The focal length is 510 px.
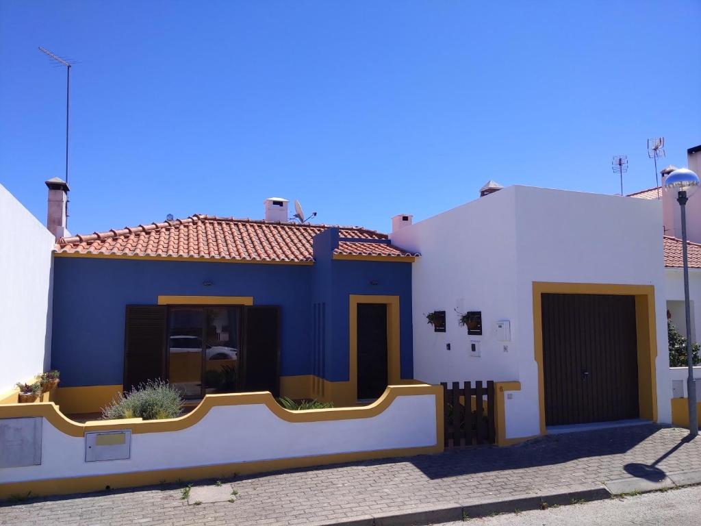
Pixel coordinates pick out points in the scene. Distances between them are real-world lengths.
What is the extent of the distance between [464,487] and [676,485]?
293cm

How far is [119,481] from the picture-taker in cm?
642

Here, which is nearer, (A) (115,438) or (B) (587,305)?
(A) (115,438)

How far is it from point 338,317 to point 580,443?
5378 mm

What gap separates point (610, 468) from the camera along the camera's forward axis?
7211mm

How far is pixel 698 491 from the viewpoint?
21.8ft

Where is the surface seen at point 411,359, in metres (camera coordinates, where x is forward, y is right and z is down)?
(12.27, 1.47, 2.35)

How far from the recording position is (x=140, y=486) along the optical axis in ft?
21.2

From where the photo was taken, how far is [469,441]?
8.22 metres

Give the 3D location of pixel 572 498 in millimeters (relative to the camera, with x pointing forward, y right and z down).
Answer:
(6281, 2755, 2924)

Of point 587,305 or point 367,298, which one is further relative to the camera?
point 367,298

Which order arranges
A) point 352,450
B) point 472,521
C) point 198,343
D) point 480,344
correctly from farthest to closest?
point 198,343 > point 480,344 > point 352,450 > point 472,521

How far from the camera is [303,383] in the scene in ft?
40.8

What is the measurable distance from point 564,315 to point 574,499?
4.07 metres

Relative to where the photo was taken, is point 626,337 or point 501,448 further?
point 626,337

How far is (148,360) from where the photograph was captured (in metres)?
11.0

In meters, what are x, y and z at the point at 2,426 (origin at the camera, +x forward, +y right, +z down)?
(6.07, -4.17, 1.96)

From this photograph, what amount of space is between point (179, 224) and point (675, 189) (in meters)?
11.6

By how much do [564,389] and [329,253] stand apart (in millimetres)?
5550

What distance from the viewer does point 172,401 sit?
26.0ft

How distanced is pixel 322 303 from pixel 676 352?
800 centimetres

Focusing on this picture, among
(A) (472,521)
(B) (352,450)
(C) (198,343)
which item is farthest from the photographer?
(C) (198,343)

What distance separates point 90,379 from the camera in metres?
10.6
